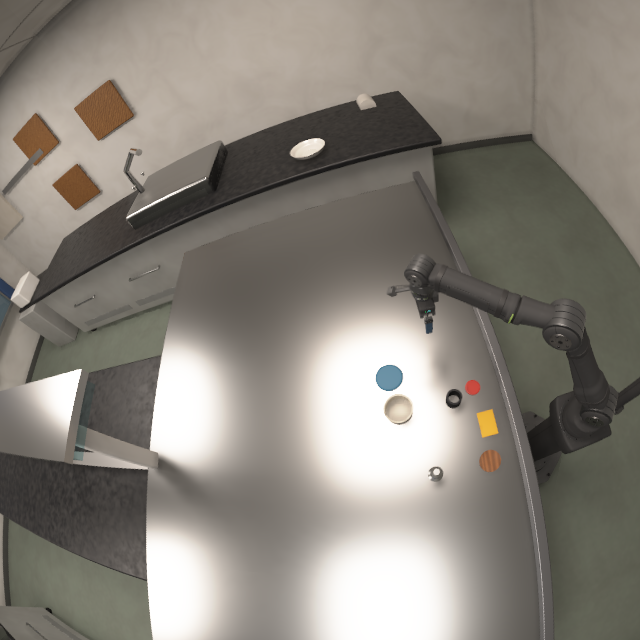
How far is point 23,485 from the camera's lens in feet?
5.03

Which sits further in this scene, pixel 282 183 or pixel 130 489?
pixel 282 183

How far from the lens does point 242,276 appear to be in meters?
1.70

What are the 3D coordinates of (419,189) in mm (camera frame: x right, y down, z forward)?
(552, -724, 1646)

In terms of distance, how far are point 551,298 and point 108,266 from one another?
3772 mm

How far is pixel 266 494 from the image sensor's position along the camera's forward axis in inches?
42.25

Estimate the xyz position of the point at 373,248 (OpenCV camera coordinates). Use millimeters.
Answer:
(257, -343, 1521)

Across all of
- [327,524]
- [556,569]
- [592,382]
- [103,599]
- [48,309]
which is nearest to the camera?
[592,382]

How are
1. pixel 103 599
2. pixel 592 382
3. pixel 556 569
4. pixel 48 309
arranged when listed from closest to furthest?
pixel 592 382 < pixel 556 569 < pixel 103 599 < pixel 48 309

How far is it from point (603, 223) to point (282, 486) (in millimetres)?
3276

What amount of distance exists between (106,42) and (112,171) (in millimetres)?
1535

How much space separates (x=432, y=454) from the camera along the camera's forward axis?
0.98 metres

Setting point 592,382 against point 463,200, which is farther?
point 463,200

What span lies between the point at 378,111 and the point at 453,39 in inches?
48.25

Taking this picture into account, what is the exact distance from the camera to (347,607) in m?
0.78

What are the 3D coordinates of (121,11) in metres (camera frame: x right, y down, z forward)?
(-1.739, -2.703, 1.521)

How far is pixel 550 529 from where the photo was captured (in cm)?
125.7

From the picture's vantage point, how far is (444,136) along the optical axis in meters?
2.99

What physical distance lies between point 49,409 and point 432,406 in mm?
1280

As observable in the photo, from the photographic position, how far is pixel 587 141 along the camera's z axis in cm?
194.5

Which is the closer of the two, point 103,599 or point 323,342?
point 323,342

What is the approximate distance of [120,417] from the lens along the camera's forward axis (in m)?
1.55

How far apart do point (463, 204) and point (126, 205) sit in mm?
3386
